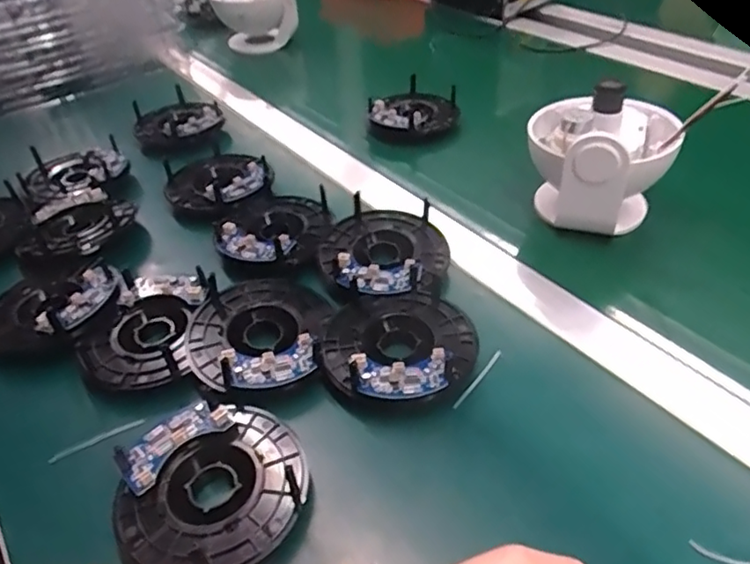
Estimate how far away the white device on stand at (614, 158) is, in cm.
49.9
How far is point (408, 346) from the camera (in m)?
0.385
